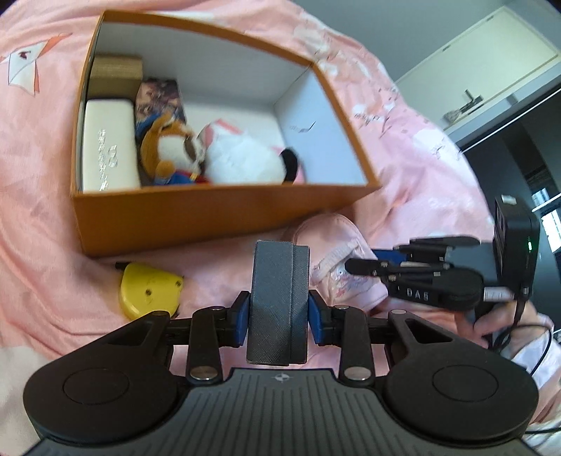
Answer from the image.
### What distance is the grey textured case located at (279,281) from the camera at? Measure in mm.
Somewhere near 142 mm.

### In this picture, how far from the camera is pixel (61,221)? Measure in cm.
16.1 cm from the camera.

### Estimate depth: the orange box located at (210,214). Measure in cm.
The depth is 18.9 cm.

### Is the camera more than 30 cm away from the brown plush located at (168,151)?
No.

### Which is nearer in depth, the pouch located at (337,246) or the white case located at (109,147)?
The white case, by the look of it.

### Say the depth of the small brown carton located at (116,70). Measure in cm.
18.8 cm or so.

